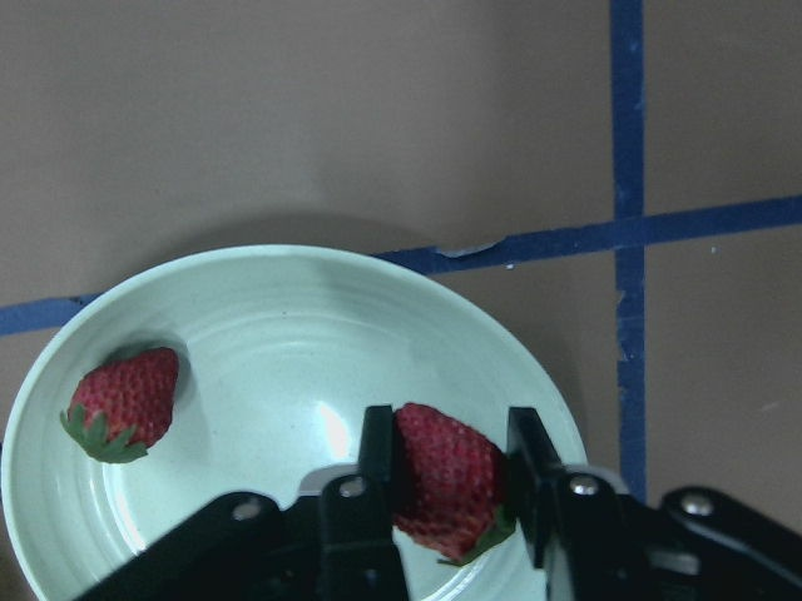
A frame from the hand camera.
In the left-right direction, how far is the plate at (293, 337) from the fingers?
left: 2.0 in
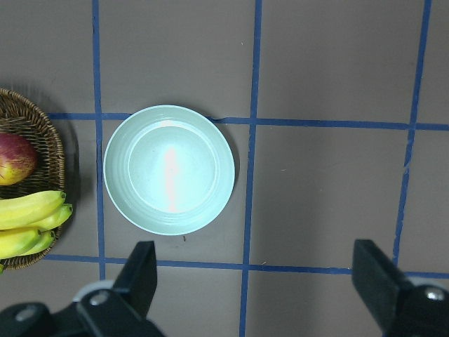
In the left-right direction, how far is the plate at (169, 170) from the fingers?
left: 4.5 in
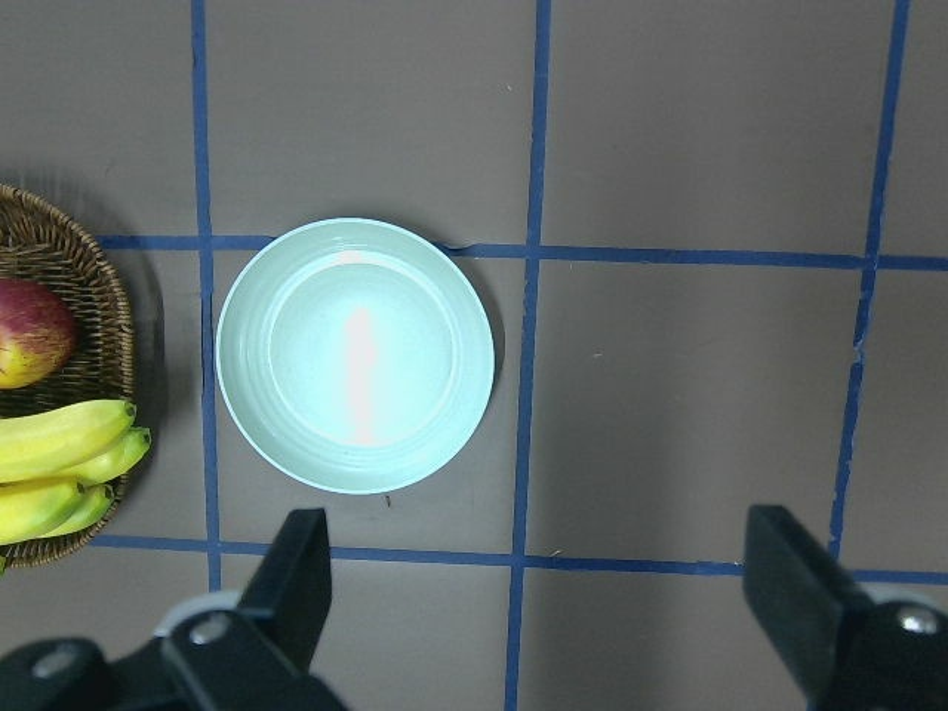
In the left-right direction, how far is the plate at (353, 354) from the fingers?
left: 4.6 in
